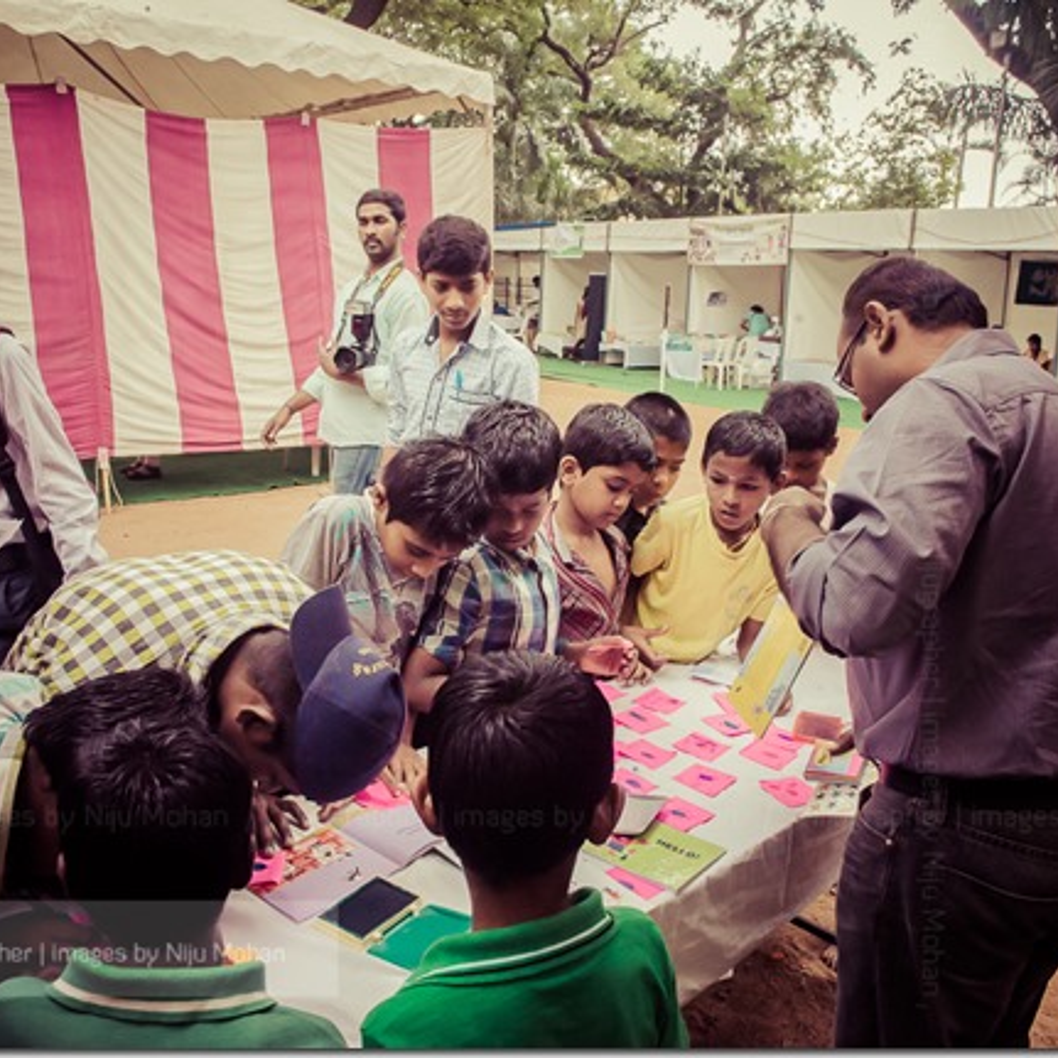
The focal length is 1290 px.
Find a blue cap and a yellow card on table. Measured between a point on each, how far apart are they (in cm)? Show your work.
Blue cap: pixel (342, 700), depth ~ 152.2 cm
Yellow card on table: pixel (769, 671), depth ~ 211.9 cm
Offset across the image ~ 61.8 cm
Depth offset = 211.9 - 152.2 = 59.7 cm
Distance = sqrt(offset across the image**2 + depth offset**2) = sqrt(61.8**2 + 59.7**2) = 85.9 cm
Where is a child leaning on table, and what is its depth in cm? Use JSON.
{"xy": [396, 548], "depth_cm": 197.5}
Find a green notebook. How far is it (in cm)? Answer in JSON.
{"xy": [418, 936], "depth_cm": 161.0}
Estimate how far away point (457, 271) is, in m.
2.91
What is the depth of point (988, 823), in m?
1.56
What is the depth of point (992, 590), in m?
1.54
